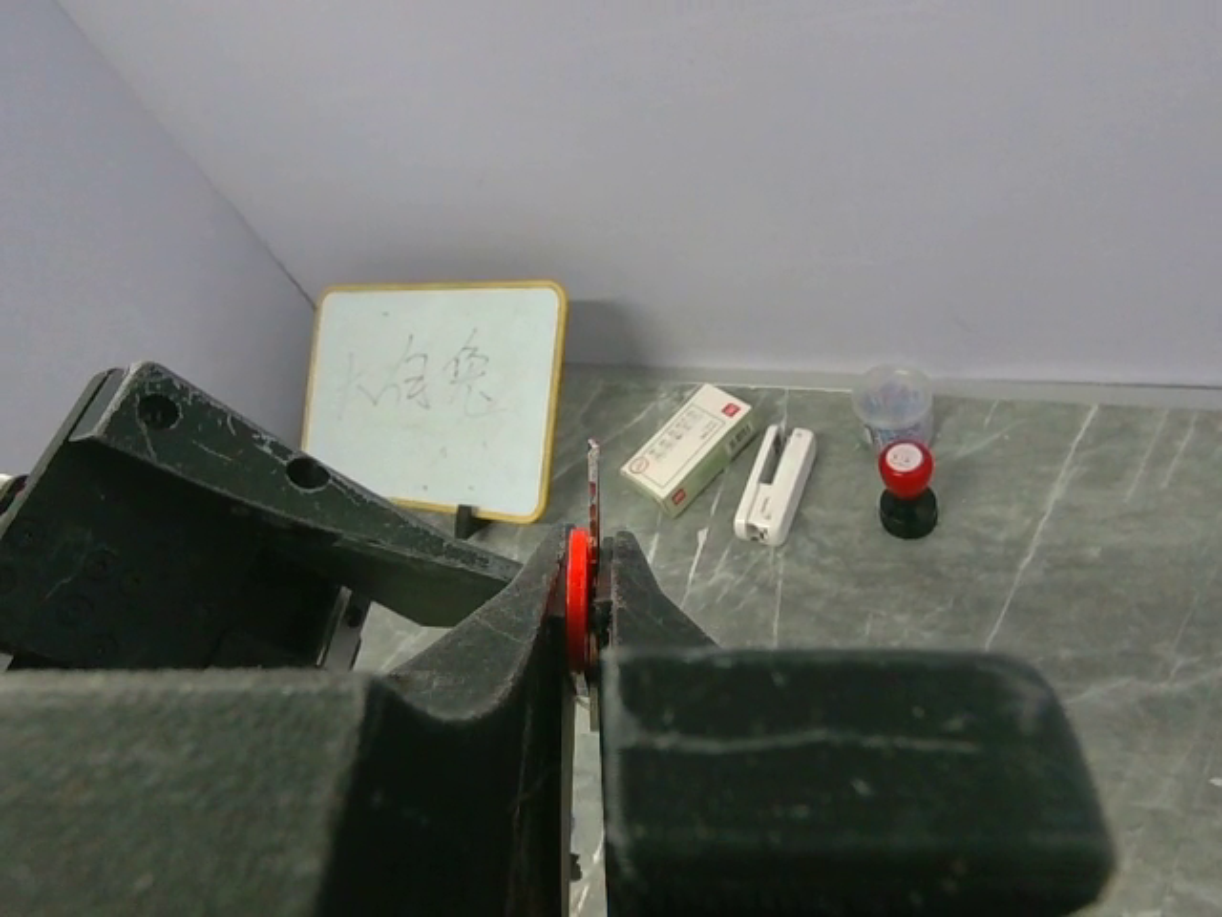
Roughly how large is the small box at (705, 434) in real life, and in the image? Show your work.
Actual size ≈ 11.4 cm
Endpoints: (648, 494), (740, 399)
Size in the image = sqrt((740 - 648)^2 + (494 - 399)^2) = 132 px
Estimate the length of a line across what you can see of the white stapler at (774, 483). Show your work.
Actual size ≈ 4.1 cm
Endpoints: (751, 475), (801, 493)
Size in the image = sqrt((801 - 751)^2 + (493 - 475)^2) = 53 px
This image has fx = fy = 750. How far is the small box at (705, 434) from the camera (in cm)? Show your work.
Depth = focal length * actual size / size in the image = 750 * 11.4 / 132 = 64.8 cm
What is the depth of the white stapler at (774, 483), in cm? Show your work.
Depth = focal length * actual size / size in the image = 750 * 4.1 / 53 = 58.0 cm
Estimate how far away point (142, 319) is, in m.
0.71
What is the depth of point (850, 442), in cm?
62.4
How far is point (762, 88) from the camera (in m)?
0.50
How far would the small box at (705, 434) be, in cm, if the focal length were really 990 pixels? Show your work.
Depth = focal length * actual size / size in the image = 990 * 11.4 / 132 = 85.5 cm
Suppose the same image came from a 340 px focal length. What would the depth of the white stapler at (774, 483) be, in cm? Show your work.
Depth = focal length * actual size / size in the image = 340 * 4.1 / 53 = 26.3 cm
